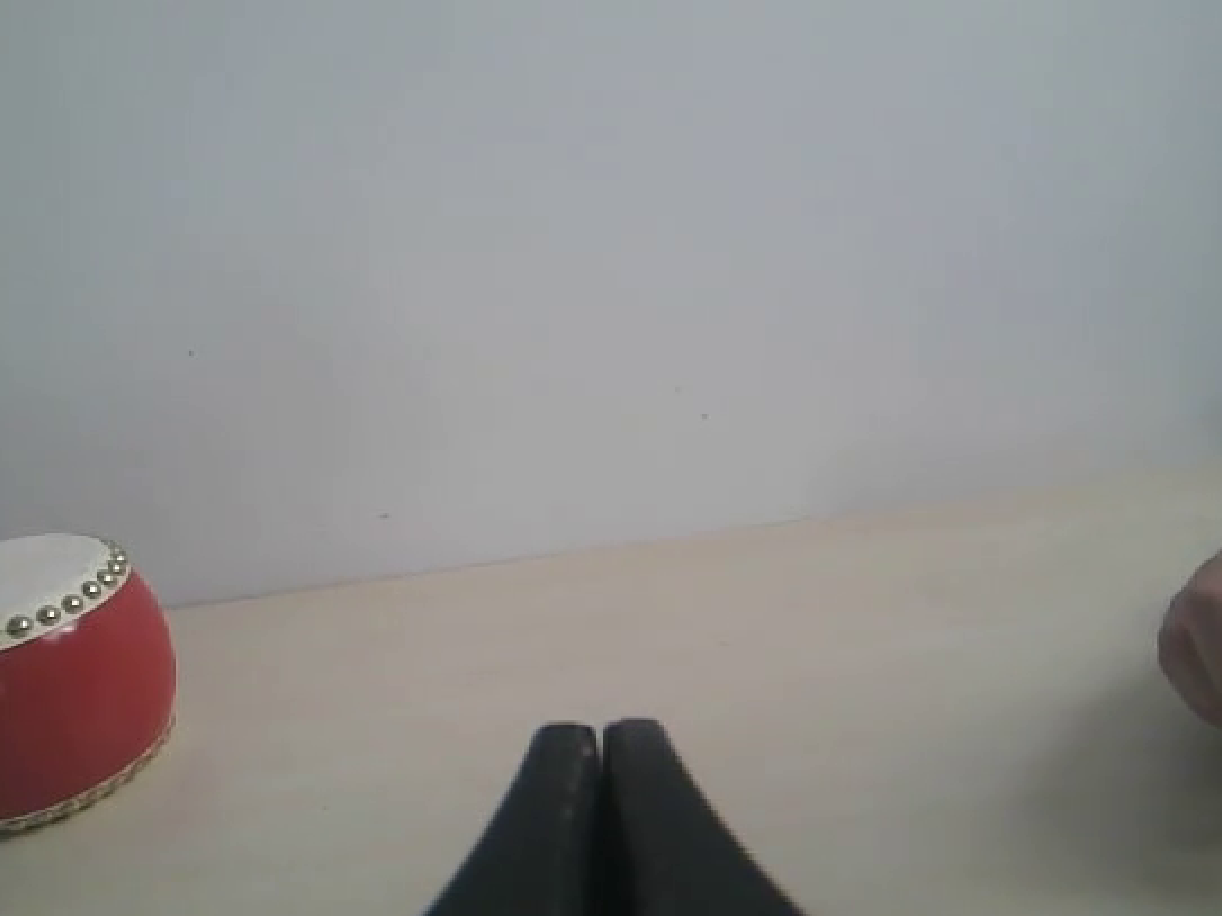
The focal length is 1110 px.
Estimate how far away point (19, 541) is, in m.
0.571
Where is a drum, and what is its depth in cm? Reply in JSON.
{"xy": [16, 653], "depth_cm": 48.4}
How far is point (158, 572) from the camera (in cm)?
70.1
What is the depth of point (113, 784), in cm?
53.1
